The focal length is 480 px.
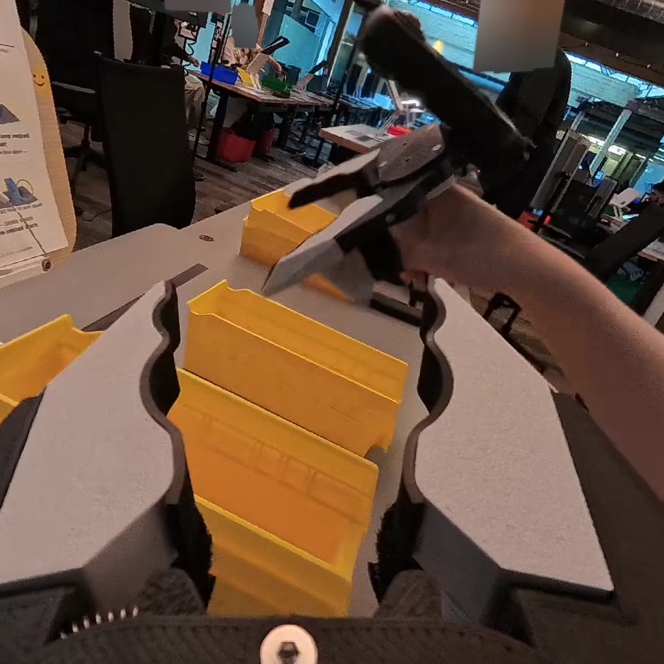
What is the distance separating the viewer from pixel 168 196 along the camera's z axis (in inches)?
51.36

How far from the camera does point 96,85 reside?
977 mm

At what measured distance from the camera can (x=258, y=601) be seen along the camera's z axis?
304 mm

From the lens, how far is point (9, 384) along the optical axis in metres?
0.338

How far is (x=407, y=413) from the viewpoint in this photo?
2.433 ft

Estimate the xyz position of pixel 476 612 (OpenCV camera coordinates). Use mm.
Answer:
(20, 39, 68)

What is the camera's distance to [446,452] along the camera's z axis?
8.0 cm

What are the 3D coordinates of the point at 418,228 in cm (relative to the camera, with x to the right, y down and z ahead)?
(6.0, -7.5, 34.4)

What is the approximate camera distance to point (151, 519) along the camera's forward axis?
0.223 feet

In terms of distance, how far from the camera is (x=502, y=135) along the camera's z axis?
0.978 ft

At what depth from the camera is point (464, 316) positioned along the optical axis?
11.5 centimetres

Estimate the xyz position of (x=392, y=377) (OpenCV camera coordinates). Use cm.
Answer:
(8.0, 6.0, 65.4)
